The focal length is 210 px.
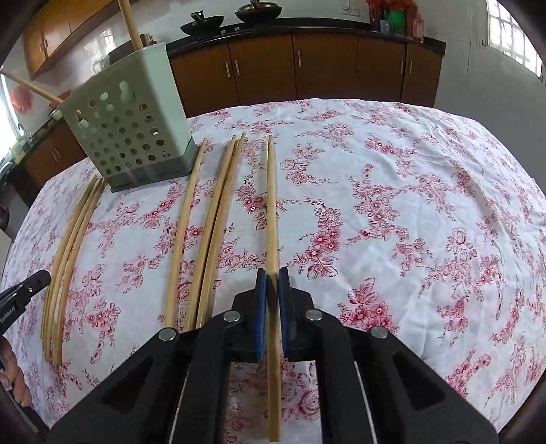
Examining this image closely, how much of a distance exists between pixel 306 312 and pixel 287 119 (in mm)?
259

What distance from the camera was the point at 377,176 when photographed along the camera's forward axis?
0.182m

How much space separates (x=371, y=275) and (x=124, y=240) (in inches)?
8.29

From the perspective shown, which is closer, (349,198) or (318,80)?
(349,198)

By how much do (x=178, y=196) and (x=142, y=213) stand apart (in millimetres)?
43

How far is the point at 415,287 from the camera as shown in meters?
0.112

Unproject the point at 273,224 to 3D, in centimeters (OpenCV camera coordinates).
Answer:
(0.1, 0.2, 15.4)

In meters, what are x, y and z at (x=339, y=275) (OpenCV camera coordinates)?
(0.043, 0.034, 0.128)

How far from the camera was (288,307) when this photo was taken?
86mm

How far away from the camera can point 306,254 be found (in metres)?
0.140

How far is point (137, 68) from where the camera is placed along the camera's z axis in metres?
0.111

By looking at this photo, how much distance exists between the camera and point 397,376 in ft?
0.141

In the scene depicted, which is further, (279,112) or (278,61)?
(278,61)

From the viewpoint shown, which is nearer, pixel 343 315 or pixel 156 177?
pixel 343 315

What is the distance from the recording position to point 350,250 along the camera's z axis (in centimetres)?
13.8

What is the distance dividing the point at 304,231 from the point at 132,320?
14.7cm

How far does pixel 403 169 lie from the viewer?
0.187 metres

